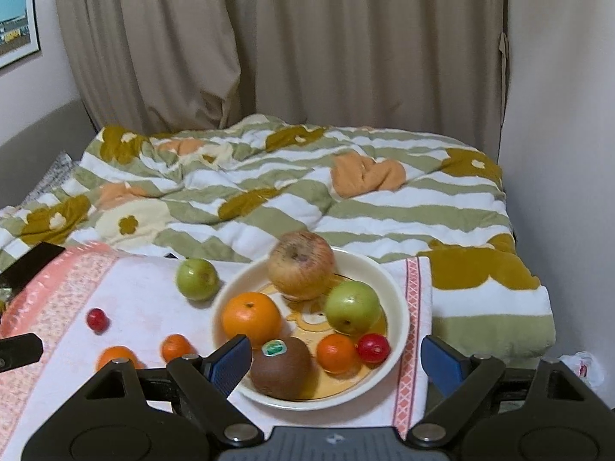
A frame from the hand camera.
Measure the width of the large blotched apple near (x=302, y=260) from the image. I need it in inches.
Approx. 2.8 in
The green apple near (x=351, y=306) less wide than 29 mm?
No
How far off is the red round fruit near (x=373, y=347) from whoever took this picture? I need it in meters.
Approx. 0.277 m
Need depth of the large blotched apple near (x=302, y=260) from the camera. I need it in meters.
Approx. 0.319 m
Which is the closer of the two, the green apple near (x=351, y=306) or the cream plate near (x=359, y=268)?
The green apple
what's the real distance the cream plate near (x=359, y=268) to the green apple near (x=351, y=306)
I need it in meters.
Approx. 0.078 m
